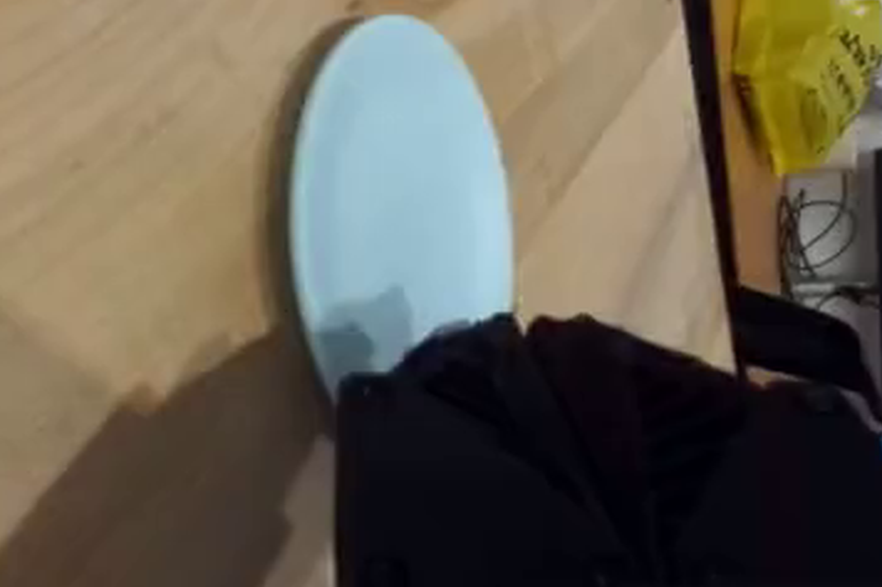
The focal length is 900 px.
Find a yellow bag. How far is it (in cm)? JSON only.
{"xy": [811, 40], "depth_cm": 153.3}
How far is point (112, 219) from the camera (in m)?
0.159
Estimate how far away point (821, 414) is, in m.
0.156
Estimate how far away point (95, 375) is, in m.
0.154
